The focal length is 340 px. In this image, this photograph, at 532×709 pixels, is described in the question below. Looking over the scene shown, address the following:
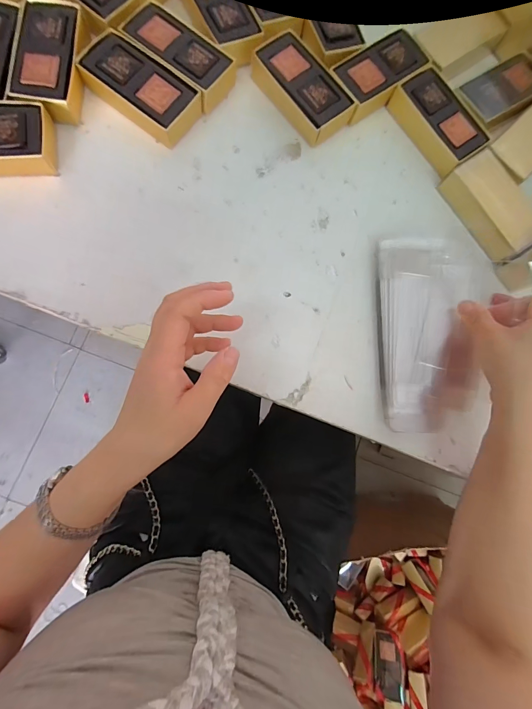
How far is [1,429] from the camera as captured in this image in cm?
97.1

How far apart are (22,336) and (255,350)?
0.951 m

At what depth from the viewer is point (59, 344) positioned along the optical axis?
1.012 metres

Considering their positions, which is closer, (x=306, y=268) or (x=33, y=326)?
(x=306, y=268)

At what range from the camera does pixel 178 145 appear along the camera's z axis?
0.379m

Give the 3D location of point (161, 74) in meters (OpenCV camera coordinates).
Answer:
(-0.108, -0.288, 0.350)

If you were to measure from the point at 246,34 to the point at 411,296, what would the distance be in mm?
338

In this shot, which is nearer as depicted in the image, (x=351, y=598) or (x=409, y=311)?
(x=409, y=311)

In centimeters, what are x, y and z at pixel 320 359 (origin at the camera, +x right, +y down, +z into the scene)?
(5.8, 0.5, 36.0)

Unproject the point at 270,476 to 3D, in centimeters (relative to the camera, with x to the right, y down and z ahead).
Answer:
(0.6, 18.5, 51.6)

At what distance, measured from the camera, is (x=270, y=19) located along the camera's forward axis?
37.5 cm

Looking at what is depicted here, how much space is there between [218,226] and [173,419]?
0.757 ft

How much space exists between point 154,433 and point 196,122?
0.349 meters

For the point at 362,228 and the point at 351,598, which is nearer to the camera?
the point at 362,228

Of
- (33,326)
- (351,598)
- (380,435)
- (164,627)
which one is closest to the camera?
(164,627)

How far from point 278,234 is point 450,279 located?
0.192 m

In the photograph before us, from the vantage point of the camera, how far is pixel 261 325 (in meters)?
0.358

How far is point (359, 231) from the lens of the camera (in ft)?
1.265

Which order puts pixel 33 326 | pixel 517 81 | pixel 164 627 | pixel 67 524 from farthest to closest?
pixel 33 326
pixel 517 81
pixel 67 524
pixel 164 627

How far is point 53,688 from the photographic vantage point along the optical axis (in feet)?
0.591

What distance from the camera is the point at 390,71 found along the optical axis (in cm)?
38.6

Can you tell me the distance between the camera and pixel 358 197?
393mm

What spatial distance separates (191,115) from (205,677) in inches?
19.21
